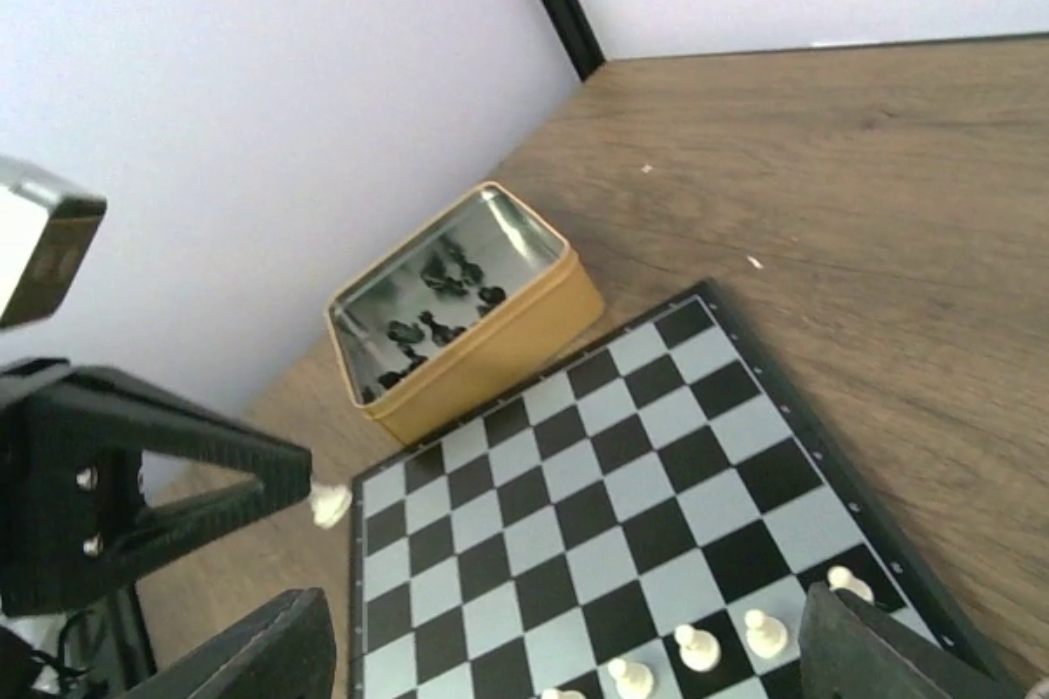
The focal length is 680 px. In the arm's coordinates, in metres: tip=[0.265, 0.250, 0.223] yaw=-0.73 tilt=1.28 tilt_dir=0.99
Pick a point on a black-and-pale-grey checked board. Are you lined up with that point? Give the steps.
Black-and-pale-grey checked board: pixel (652, 488)
Where the gripper would land, going straight down: below the image
Offset right in the image ≈ -0.044 m
Offset up in the image ≈ 0.168 m
Image right, in the arm's axes = (cos(yaw), sin(yaw)) = (cos(-0.73), sin(-0.73)) = (0.745, -0.667)
Image up, in the arm's axes = (-sin(yaw), cos(yaw)) = (0.667, 0.745)
Move = offset right * image right + offset up * image up = -0.044 * (0.745, -0.667) + 0.168 * (0.667, 0.745) = (0.079, 0.155) m
New position = tip + move = (0.265, 0.250) + (0.079, 0.155) = (0.344, 0.405) m
Distance to move = sqrt(0.079^2 + 0.155^2) = 0.174 m
Lined up (within 0.02 m)? 0.174 >= 0.02, so no
